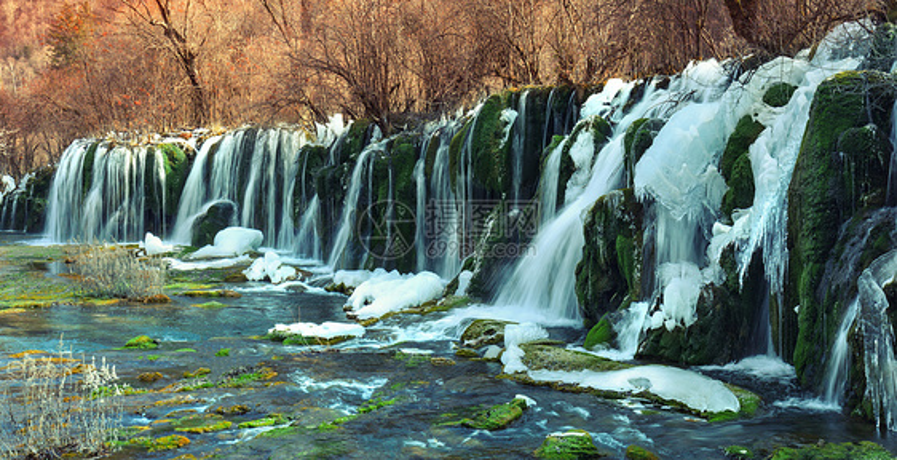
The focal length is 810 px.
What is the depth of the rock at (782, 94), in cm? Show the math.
Edges: (786, 82), (771, 107)
True size ≈ 30.8 cm
Size in pixels = √((786 − 771)² + (107 − 82)²) = 29 px
Distance from the camera = focal length × true size ÷ size in pixels = 810 × 30.8 ÷ 29 = 860.3 cm
